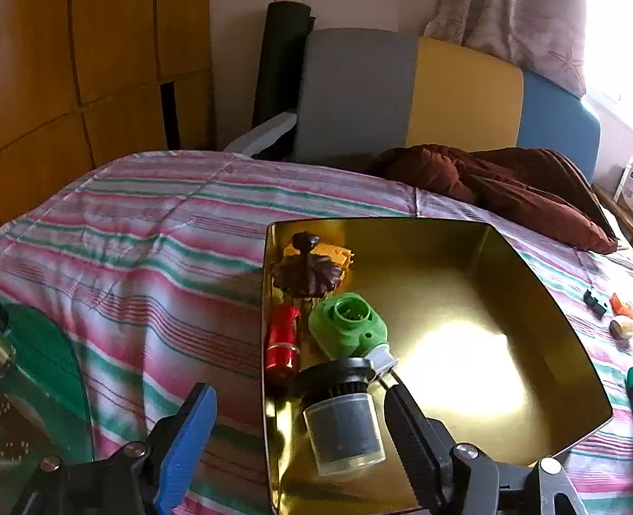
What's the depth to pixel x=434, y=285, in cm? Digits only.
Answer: 33.2
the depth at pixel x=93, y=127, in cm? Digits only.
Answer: 69.5
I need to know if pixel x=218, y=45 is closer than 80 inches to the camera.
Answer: Yes.
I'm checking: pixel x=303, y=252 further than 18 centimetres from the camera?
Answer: Yes.
